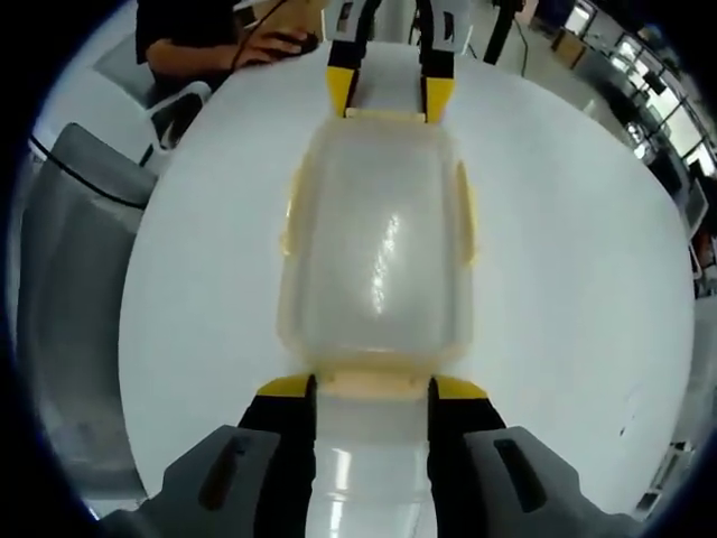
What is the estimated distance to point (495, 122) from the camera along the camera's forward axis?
0.591 ft

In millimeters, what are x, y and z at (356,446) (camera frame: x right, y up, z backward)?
(-8, -111, -122)

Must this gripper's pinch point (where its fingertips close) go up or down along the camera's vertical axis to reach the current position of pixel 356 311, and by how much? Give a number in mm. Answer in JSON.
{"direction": "up", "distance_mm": 33}

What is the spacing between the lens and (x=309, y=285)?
141 mm

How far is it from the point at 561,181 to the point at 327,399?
0.920 ft

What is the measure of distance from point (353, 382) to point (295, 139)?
0.188 meters

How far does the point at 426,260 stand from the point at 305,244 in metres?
0.077

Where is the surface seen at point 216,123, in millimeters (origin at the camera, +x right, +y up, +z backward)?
(-169, 166, -185)

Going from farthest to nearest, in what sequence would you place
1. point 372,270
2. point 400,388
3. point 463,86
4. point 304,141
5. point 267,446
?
point 463,86 → point 304,141 → point 372,270 → point 400,388 → point 267,446

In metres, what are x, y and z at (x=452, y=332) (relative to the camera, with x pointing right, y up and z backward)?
(0.050, -0.036, -0.134)

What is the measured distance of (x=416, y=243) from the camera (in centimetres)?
14.7

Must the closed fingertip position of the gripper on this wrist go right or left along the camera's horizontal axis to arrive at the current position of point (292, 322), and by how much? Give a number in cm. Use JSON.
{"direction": "left", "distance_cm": 5.7}

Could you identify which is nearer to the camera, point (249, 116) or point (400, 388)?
point (400, 388)

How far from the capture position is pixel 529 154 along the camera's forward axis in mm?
172

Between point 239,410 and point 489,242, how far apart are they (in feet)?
0.694

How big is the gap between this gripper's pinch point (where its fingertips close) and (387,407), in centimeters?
2.7

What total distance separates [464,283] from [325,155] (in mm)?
136

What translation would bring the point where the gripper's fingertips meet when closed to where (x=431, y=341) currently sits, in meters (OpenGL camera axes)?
(0.026, 0.015, -0.005)

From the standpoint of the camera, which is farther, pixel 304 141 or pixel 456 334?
pixel 304 141

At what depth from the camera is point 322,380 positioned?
0.121 m

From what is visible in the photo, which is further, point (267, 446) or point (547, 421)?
point (547, 421)

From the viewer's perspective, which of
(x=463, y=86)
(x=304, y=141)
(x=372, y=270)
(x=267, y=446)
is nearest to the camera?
(x=267, y=446)

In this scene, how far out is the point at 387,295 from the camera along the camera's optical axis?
0.456ft

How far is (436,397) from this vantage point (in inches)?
3.44

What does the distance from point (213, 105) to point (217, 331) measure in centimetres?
27.4

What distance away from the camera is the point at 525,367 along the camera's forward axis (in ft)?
0.432

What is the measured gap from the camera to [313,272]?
0.469 feet
